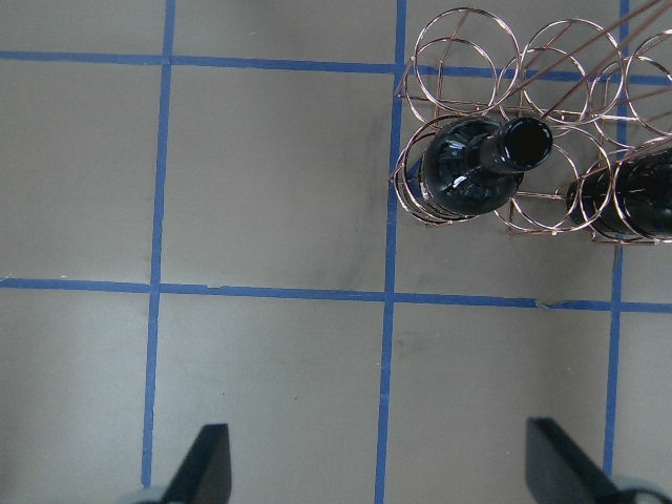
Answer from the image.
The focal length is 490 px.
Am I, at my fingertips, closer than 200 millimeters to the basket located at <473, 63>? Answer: no
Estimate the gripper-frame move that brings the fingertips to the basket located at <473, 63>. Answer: 127 millimeters to the right, 222 millimeters up and 367 millimeters forward
